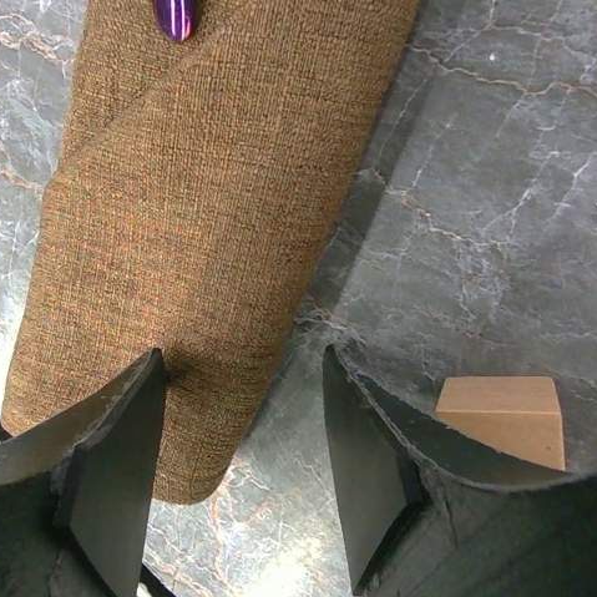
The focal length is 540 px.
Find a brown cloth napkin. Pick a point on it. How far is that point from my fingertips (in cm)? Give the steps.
Where the fingertips would meet: at (243, 361), depth ≈ 15.0 cm
Brown cloth napkin: at (219, 121), depth ≈ 13.5 cm
Forward = object depth − fingertip depth = 13.5 − 15.0 = -1.5 cm
Right of the fingertips ≈ -0.6 cm
Down from the fingertips ≈ -6.2 cm
Distance = √(forward² + right² + down²) = √((-1.5)² + (-0.6)² + (-6.2)²) = 6.4 cm
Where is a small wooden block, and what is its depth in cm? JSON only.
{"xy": [502, 408], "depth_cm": 11.6}
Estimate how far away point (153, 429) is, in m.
0.128
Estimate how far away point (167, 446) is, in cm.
15.9
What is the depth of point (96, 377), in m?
0.162
